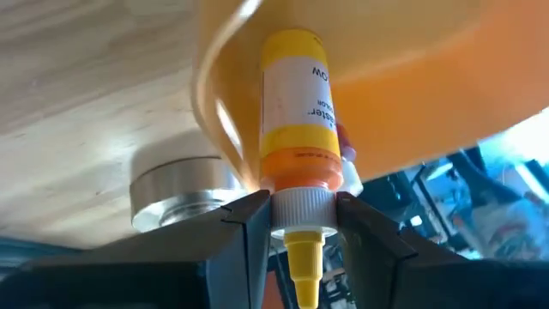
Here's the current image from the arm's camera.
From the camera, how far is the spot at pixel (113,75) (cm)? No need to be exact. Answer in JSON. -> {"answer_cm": 15}
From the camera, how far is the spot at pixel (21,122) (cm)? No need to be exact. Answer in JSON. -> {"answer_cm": 17}
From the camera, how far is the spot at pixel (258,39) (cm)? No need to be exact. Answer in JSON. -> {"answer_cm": 15}
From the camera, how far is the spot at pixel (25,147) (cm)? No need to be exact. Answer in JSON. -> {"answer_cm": 18}
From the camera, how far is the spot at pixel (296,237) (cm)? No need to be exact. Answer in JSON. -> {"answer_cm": 9}
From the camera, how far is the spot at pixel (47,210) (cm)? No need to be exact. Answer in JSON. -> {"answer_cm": 26}
